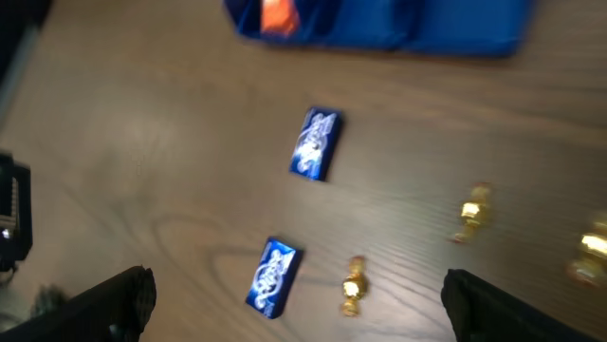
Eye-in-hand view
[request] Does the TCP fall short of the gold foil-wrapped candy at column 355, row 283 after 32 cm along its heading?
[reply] no
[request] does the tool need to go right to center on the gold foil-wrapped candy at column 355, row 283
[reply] yes
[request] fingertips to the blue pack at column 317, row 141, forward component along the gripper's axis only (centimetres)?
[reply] The blue pack at column 317, row 141 is 23 cm ahead.
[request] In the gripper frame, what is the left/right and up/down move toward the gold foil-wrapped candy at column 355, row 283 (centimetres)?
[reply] Shift 5 cm right and 16 cm down.
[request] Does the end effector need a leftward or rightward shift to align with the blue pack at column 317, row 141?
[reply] The blue pack at column 317, row 141? right.
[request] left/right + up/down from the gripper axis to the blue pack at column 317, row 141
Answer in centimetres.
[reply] Go 1 cm right and 5 cm down.
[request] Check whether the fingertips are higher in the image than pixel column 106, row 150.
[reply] No.
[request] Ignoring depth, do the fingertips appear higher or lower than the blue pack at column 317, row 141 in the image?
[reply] The fingertips are lower in the image.
